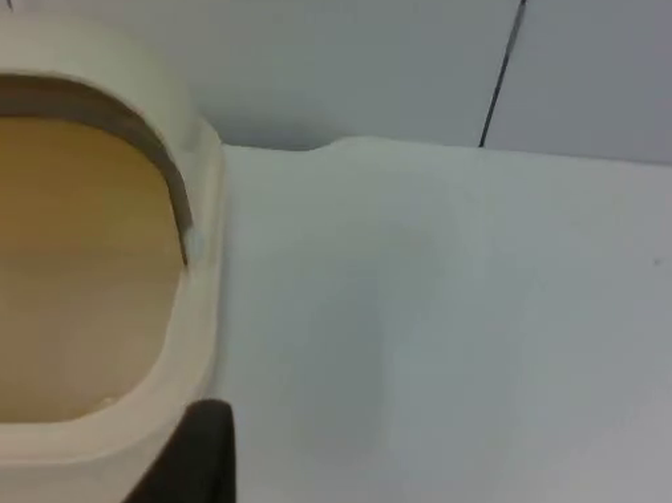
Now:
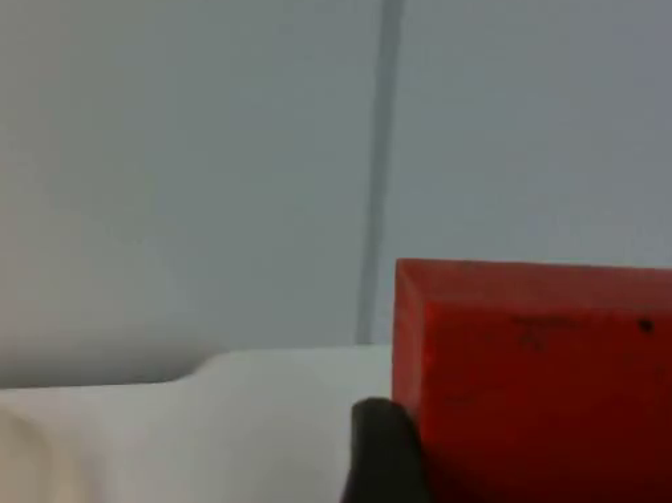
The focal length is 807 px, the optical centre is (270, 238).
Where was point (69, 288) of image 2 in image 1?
[198, 36]
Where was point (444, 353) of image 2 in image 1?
moved
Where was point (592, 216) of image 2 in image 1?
out of view
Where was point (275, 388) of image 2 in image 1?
[372, 161]
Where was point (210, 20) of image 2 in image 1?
out of view
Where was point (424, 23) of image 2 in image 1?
out of view
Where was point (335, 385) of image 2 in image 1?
[429, 166]
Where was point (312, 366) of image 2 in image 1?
[410, 149]
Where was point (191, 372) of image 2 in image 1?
[295, 144]
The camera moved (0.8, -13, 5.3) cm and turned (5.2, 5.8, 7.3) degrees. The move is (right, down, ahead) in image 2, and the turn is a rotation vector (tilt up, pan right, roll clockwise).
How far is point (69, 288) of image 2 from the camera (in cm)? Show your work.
Match in image 1: (198, 36)
Lens distortion: small
Corrected for the turn = (198, 36) rotated by (-5.2, -5.8, -7.3) degrees = (96, 126)
Disparity in y = 126 - 288 = -162 px
Pixels from centre = 126 - 238 = -112 px
Depth = (focal length * move down - pixels from centre * move ahead) / disparity = (807 * (-13) - (-112) * 5.3) / (-162) = (-10491 - (-593.6)) / (-162) = -9897.4 / (-162) = 61.1 cm
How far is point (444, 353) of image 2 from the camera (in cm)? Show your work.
Match in image 1: it moved, so can't triangulate
Depth ≈ 9.9 cm
